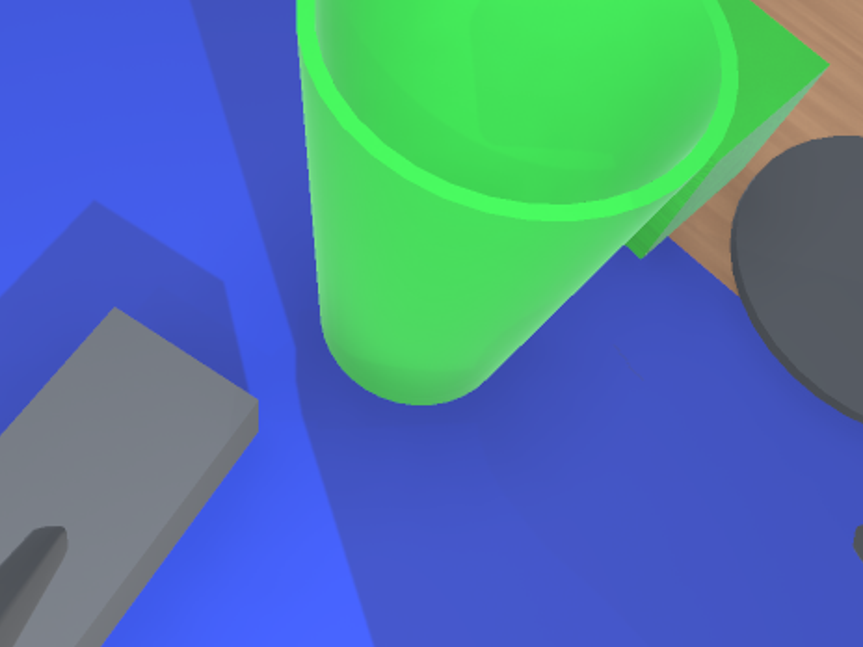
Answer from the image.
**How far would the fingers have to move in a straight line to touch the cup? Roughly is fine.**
About 13 cm

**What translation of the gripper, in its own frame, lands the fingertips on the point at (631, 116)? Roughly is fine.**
Right 4 cm, then up 4 cm, then forward 9 cm

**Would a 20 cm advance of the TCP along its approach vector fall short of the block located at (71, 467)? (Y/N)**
N

